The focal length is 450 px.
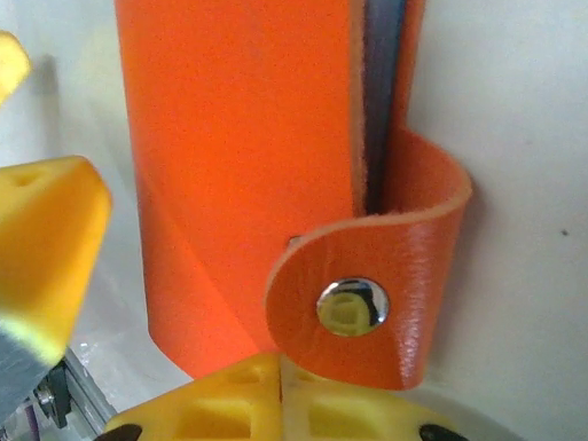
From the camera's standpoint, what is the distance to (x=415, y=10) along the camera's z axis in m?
0.064

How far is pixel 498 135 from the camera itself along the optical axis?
6.2cm

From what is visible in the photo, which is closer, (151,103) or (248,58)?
(248,58)

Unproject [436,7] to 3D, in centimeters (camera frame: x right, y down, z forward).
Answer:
(2.0, -3.0, 6.3)

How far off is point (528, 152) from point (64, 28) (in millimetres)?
156

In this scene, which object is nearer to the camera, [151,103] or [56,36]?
[151,103]

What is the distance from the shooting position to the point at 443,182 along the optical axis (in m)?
0.066

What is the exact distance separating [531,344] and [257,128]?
0.053m

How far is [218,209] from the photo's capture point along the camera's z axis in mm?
86

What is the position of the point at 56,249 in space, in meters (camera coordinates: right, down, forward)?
(-0.046, 0.006, 0.086)

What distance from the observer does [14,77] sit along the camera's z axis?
0.528 feet

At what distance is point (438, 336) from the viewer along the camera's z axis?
0.256 ft

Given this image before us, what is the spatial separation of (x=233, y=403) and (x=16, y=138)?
0.230 m

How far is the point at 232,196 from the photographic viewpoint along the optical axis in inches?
3.25

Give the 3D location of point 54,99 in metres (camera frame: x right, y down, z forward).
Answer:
(-0.098, -0.050, 0.179)

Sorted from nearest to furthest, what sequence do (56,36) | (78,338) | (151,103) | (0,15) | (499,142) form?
(499,142), (151,103), (56,36), (0,15), (78,338)

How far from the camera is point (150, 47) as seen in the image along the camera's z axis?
8.5 centimetres

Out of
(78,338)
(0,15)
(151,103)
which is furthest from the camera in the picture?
(78,338)

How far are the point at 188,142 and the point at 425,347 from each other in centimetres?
5.5

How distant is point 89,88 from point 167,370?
0.353 feet

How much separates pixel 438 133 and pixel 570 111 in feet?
0.057

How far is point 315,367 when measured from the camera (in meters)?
0.070

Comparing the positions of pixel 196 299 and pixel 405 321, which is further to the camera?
pixel 196 299
